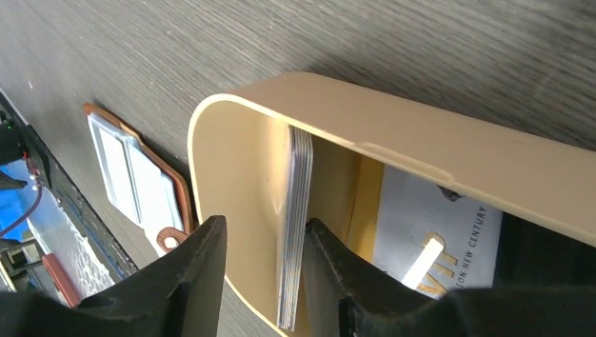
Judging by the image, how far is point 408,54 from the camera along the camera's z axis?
0.436ft

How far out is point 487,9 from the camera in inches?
4.43

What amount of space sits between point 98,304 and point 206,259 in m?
0.033

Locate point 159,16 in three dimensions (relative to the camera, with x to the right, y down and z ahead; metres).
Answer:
(-0.077, -0.085, 0.225)

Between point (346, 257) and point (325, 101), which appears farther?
point (325, 101)

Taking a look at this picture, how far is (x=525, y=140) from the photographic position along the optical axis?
0.106 metres

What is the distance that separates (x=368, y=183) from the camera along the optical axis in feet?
0.471

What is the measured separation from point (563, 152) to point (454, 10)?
0.157 feet

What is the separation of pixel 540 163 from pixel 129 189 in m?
0.314

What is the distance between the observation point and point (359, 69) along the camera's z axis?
148 mm

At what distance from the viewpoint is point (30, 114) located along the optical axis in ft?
1.817

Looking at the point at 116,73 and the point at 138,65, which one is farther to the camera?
the point at 116,73

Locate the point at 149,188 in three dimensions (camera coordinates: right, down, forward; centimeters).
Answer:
(-11.2, 1.5, 30.1)

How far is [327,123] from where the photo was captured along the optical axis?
0.114 m

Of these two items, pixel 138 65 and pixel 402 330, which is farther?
pixel 138 65

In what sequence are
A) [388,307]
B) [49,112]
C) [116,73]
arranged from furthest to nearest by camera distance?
[49,112]
[116,73]
[388,307]

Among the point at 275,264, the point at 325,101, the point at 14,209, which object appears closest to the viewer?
the point at 325,101

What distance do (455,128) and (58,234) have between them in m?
0.821

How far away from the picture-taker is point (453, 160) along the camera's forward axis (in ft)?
0.316

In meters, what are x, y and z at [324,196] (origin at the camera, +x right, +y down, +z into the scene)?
(0.009, 0.010, 0.147)

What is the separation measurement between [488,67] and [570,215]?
2.11 inches

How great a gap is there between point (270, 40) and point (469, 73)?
0.083 m

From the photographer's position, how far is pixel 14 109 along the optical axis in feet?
2.044
